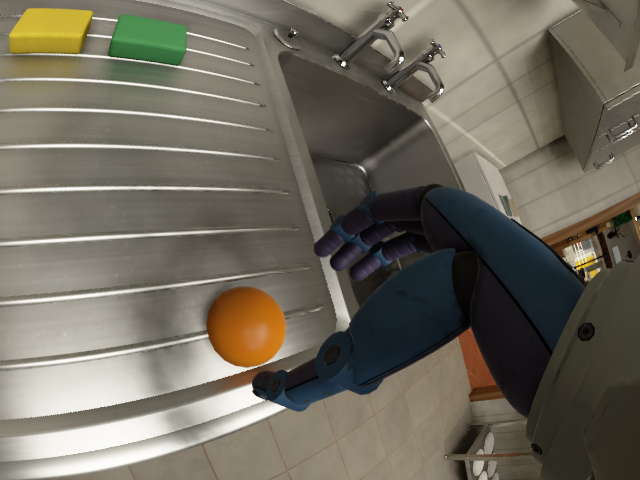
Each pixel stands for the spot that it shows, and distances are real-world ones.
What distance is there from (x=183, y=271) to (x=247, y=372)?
10.1 cm

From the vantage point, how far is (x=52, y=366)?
0.130 metres

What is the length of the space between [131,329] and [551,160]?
2.337m

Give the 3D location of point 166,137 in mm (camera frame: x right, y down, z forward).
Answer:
(-154, -103, 255)

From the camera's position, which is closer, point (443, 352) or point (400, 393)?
point (400, 393)

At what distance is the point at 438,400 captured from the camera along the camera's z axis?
1787 mm

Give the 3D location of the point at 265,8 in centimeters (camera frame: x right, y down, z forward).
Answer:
(-10.1, -43.0, 42.0)

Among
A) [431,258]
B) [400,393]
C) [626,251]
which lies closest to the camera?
[431,258]

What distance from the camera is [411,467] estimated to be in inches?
55.07

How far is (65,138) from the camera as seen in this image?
0.183 m

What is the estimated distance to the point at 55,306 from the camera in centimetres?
14.7

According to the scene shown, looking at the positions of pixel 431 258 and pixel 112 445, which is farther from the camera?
pixel 112 445

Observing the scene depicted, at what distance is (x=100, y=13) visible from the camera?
23.2 cm

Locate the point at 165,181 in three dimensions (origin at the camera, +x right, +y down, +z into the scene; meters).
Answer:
(-0.142, -0.054, 0.241)

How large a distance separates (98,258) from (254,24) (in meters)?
0.476

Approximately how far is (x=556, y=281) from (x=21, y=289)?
0.285m

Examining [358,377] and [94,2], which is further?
[94,2]

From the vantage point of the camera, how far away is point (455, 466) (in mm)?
1656

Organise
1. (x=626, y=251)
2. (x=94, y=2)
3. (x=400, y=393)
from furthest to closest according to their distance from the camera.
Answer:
1. (x=626, y=251)
2. (x=400, y=393)
3. (x=94, y=2)

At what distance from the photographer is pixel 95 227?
0.611 ft

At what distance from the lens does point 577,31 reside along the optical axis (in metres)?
0.471

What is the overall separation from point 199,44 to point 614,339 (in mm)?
477

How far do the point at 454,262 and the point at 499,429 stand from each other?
2.832 metres
